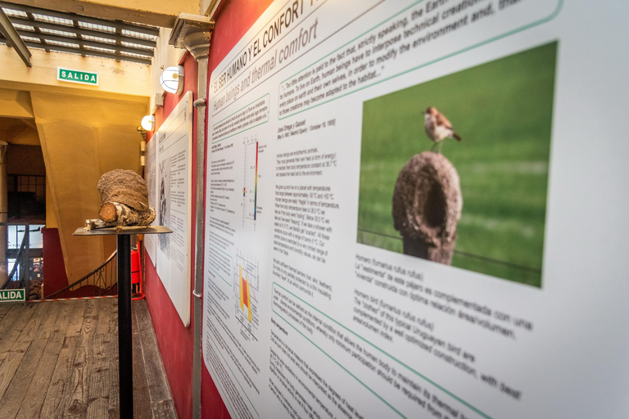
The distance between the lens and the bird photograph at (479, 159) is 59 centimetres.
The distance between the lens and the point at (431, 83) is 64 centimetres.
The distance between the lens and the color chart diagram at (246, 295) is 117 centimetres.
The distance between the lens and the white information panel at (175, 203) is 217 centimetres.
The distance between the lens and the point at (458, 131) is 61 centimetres.
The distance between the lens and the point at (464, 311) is 60 centimetres.
